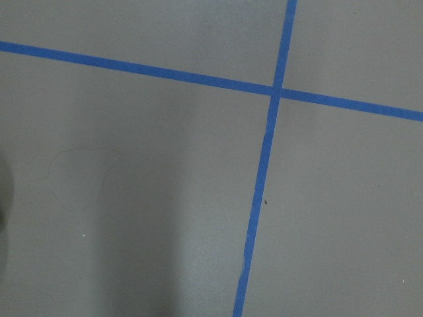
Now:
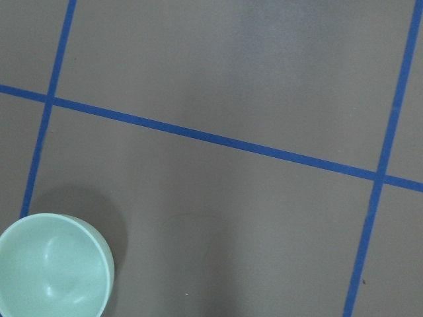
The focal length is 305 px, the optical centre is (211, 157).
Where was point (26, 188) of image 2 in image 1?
out of view
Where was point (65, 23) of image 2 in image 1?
out of view
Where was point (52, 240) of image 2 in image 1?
out of view
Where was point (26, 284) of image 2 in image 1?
out of view
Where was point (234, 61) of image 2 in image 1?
out of view
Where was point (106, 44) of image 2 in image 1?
out of view
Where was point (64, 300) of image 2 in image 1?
out of view
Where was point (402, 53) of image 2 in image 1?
out of view
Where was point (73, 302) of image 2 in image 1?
out of view
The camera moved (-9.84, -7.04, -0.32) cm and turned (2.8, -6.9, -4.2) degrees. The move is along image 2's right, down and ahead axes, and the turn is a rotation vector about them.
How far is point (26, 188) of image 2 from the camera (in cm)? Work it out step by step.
Same point in image 1: out of view, so can't triangulate
Depth by eye: about 37.7 cm
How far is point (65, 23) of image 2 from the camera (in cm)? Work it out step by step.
Same point in image 1: out of view, so can't triangulate
Depth by eye: about 37.2 cm
